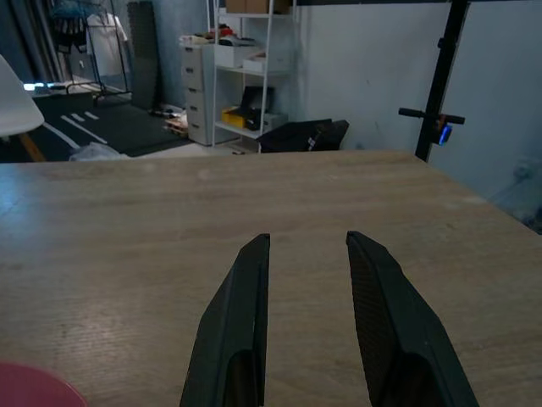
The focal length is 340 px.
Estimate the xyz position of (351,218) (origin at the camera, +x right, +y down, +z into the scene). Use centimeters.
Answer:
(9.0, 2.2, 39.8)

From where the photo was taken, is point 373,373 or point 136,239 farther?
point 136,239

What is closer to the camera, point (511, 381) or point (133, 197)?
point (511, 381)

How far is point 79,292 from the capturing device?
0.902ft

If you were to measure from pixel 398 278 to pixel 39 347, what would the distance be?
25.6 centimetres

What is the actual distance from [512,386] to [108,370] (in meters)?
0.259

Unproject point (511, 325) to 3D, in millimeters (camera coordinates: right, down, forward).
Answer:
(183, 98, 265)

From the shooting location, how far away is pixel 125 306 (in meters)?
0.264

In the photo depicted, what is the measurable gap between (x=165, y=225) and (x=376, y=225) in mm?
234

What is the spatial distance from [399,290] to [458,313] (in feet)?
0.790

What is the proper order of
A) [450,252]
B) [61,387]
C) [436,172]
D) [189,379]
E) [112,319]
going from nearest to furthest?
1. [189,379]
2. [61,387]
3. [112,319]
4. [450,252]
5. [436,172]

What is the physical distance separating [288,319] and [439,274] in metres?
0.154

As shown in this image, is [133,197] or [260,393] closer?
[260,393]

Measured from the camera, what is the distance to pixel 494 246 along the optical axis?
36.0cm

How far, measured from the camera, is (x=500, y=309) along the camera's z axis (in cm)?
27.9

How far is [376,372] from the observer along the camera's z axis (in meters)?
0.074

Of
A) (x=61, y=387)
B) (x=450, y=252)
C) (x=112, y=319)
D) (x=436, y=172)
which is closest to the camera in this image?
(x=61, y=387)

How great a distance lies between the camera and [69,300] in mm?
267

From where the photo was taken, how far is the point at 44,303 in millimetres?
265

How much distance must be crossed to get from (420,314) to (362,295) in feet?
0.060

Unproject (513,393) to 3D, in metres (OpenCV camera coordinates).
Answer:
(0.149, 0.122, 0.214)

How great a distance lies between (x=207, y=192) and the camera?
0.439 m

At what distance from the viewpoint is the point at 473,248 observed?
353 millimetres
